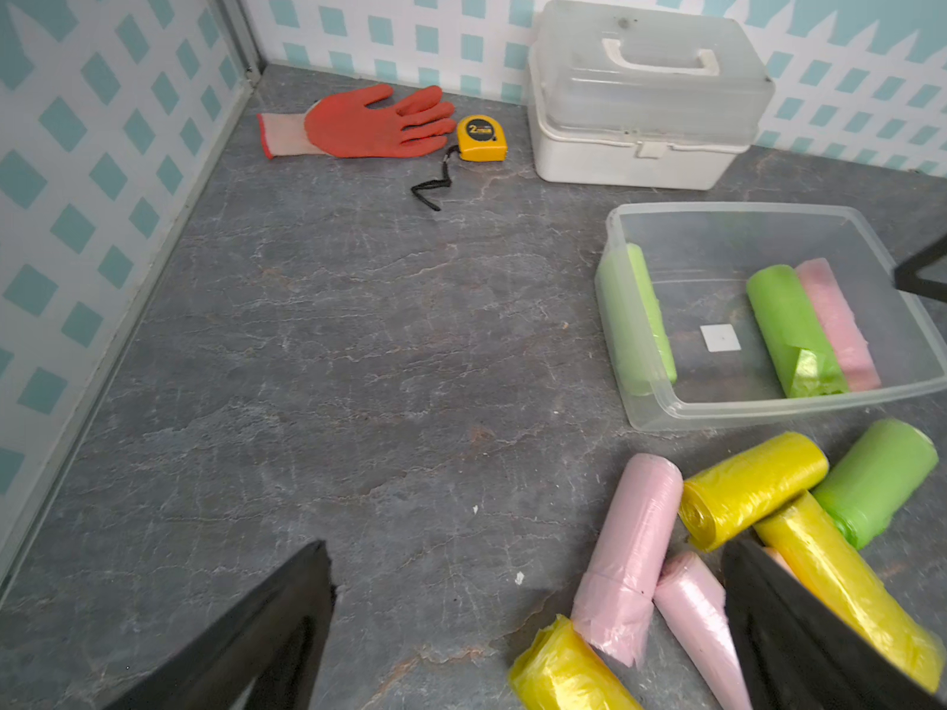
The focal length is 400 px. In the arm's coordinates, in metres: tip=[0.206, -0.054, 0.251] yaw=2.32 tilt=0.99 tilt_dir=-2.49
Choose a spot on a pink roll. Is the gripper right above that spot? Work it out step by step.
Pink roll: at (612, 610)
Where the gripper would land: (476, 578)
Offset right in the image ≈ 0.091 m
Offset up in the image ≈ -0.019 m
Image right, in the arm's axes = (cos(yaw), sin(yaw)) = (cos(2.32), sin(2.32)) = (-0.681, 0.732)
Image up, in the arm's axes = (-sin(yaw), cos(yaw)) = (-0.732, -0.681)
Move = offset right × image right + offset up × image up = 0.091 × (-0.681, 0.732) + (-0.019) × (-0.732, -0.681) = (-0.048, 0.080) m
Target = tip + move = (0.206, -0.054) + (-0.048, 0.080) = (0.158, 0.026) m
Distance to move = √((-0.048)² + 0.080²) = 0.093 m
Lined up (within 0.02 m)? 0.093 ≥ 0.02, so no
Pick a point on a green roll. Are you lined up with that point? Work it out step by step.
Green roll: at (889, 462)
Where the gripper would land: (476, 578)
Offset right in the image ≈ 0.369 m
Offset up in the image ≈ 0.083 m
Image right, in the arm's axes = (cos(yaw), sin(yaw)) = (cos(2.32), sin(2.32)) = (-0.681, 0.732)
Image up, in the arm's axes = (-sin(yaw), cos(yaw)) = (-0.732, -0.681)
Move = offset right × image right + offset up × image up = 0.369 × (-0.681, 0.732) + 0.083 × (-0.732, -0.681) = (-0.312, 0.214) m
Target = tip + move = (0.206, -0.054) + (-0.312, 0.214) = (-0.106, 0.160) m
Distance to move = √((-0.312)² + 0.214²) = 0.378 m
Lined up (within 0.02 m)? 0.378 ≥ 0.02, so no
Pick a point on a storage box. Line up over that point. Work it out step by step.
Storage box: at (707, 245)
Where the gripper would land: (476, 578)
Offset right in the image ≈ 0.237 m
Offset up in the image ≈ 0.299 m
Image right, in the arm's axes = (cos(yaw), sin(yaw)) = (cos(2.32), sin(2.32)) = (-0.681, 0.732)
Image up, in the arm's axes = (-sin(yaw), cos(yaw)) = (-0.732, -0.681)
Move = offset right × image right + offset up × image up = 0.237 × (-0.681, 0.732) + 0.299 × (-0.732, -0.681) = (-0.380, -0.030) m
Target = tip + move = (0.206, -0.054) + (-0.380, -0.030) = (-0.174, -0.084) m
Distance to move = √((-0.380)² + (-0.030)²) = 0.381 m
Lined up before moving (within 0.02 m)? 0.381 ≥ 0.02, so no
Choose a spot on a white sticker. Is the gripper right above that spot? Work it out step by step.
White sticker: at (719, 336)
Where the gripper would land: (476, 578)
Offset right in the image ≈ 0.257 m
Offset up in the image ≈ 0.217 m
Image right, in the arm's axes = (cos(yaw), sin(yaw)) = (cos(2.32), sin(2.32)) = (-0.681, 0.732)
Image up, in the arm's axes = (-sin(yaw), cos(yaw)) = (-0.732, -0.681)
Move = offset right × image right + offset up × image up = 0.257 × (-0.681, 0.732) + 0.217 × (-0.732, -0.681) = (-0.334, 0.040) m
Target = tip + move = (0.206, -0.054) + (-0.334, 0.040) = (-0.128, -0.014) m
Distance to move = √((-0.334)² + 0.040²) = 0.336 m
Lined up (within 0.02 m)? 0.336 ≥ 0.02, so no
